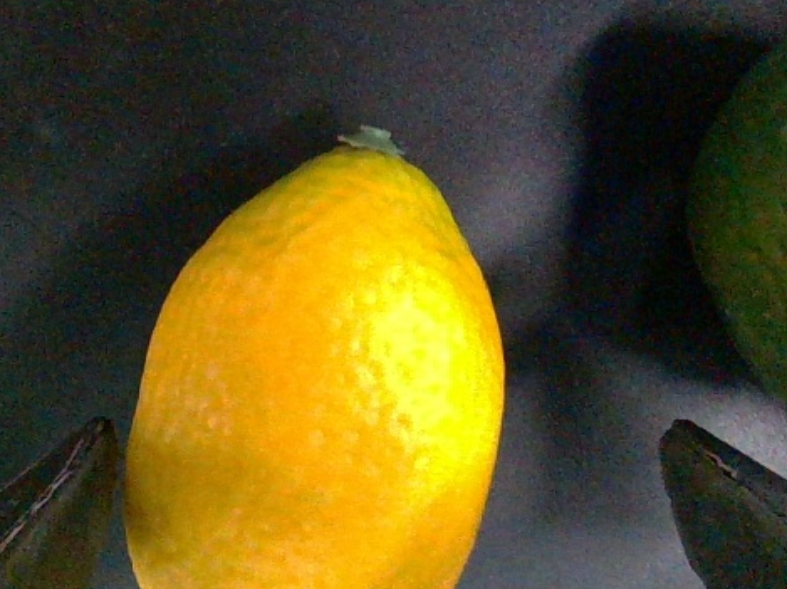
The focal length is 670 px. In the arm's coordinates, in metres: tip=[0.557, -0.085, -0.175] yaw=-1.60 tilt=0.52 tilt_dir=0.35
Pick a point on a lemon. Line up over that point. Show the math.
Lemon: at (316, 420)
Going straight down, the gripper lands at: (381, 444)
Offset right in the picture ≈ -0.005 m
Offset up in the picture ≈ 0.008 m
Picture right, in the arm's axes = (cos(yaw), sin(yaw)) = (cos(-1.60), sin(-1.60)) = (-0.029, -1.000)
Picture up, in the arm's axes = (-sin(yaw), cos(yaw)) = (1.000, -0.029)
Move = offset right · picture right + offset up · picture up = -0.005 · (-0.029, -1.000) + 0.008 · (1.000, -0.029) = (0.008, 0.005) m
New position = tip + move = (0.557, -0.085) + (0.008, 0.005) = (0.565, -0.080) m
Distance to move = √(0.008² + 0.005²) = 0.009 m
Lined up before moving (within 0.02 m)? 0.009 < 0.02, so yes
